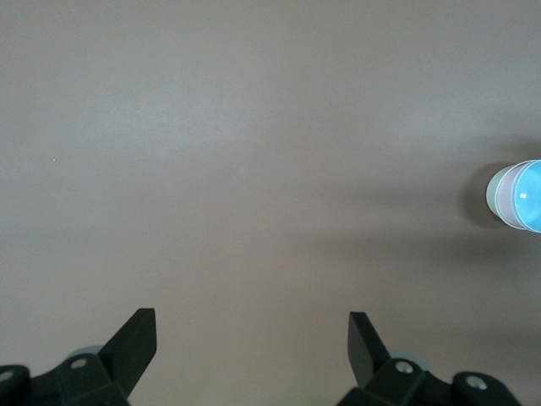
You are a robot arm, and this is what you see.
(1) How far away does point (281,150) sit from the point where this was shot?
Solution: That's 586 millimeters.
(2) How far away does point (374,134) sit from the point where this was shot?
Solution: That's 578 millimeters.
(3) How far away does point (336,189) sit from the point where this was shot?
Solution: That's 594 millimeters.
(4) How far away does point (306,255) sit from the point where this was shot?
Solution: That's 612 millimeters.
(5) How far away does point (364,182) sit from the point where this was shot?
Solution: That's 591 millimeters.
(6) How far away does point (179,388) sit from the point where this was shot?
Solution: That's 660 millimeters.
